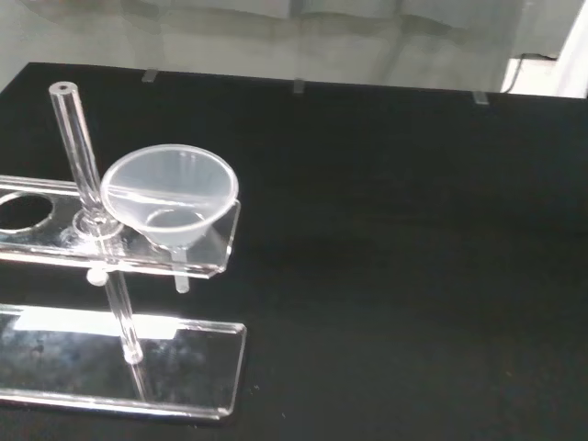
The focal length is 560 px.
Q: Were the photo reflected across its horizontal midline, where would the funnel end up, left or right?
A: left
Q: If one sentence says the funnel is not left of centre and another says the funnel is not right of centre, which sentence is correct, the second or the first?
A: the second
